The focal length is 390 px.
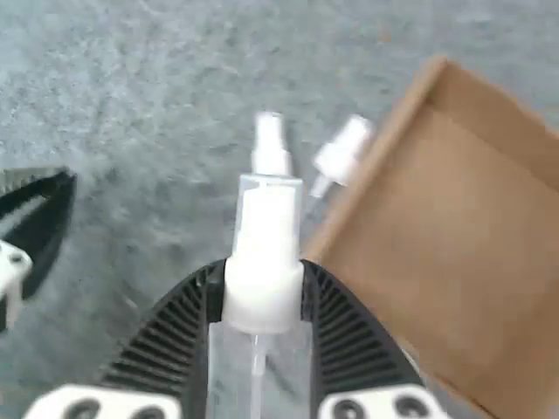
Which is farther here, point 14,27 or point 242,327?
point 14,27

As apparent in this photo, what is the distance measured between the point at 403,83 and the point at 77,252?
10.45 inches

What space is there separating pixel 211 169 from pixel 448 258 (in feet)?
0.597

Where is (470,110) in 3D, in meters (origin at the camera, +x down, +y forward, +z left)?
(-0.075, 0.297, -0.137)

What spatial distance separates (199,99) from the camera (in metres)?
0.289

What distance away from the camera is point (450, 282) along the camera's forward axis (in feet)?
0.926

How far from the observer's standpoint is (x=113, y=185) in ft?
0.914

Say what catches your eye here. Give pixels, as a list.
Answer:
- clear bottle [258,371]

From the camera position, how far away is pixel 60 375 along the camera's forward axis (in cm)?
25.7

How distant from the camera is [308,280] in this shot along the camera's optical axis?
0.403 ft

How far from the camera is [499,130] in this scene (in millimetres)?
294

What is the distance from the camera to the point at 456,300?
28.1cm

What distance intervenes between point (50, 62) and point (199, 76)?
0.108m

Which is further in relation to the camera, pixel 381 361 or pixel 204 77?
pixel 204 77

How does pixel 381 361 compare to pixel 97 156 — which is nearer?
pixel 381 361

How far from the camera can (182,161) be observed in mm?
283

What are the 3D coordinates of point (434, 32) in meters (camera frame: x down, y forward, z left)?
(-0.141, 0.314, -0.117)
